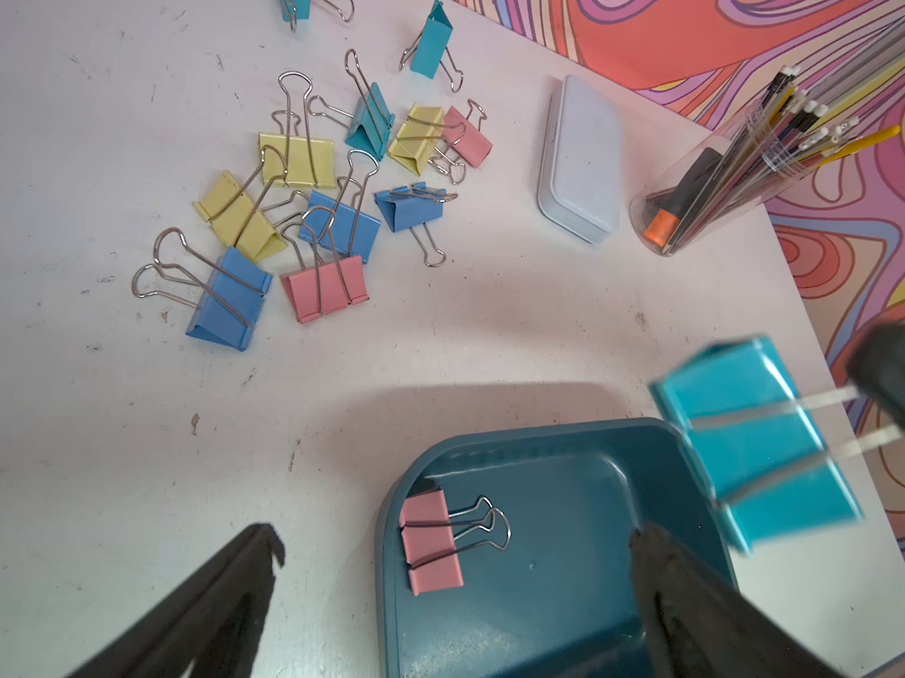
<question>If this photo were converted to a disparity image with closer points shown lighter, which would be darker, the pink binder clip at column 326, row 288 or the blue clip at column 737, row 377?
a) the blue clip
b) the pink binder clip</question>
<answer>b)</answer>
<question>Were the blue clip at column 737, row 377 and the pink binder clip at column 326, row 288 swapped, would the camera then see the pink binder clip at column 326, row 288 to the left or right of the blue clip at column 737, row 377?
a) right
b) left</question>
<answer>a)</answer>
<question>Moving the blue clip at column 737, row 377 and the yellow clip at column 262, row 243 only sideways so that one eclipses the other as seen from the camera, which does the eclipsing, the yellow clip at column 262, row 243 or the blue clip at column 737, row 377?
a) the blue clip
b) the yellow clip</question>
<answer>a)</answer>
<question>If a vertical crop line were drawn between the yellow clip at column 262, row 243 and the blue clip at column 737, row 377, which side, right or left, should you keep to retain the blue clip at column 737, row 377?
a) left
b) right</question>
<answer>b)</answer>
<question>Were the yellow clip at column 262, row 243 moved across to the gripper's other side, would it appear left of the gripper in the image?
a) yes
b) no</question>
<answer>b)</answer>
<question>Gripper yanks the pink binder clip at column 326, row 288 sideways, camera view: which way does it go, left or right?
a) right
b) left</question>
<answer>a)</answer>
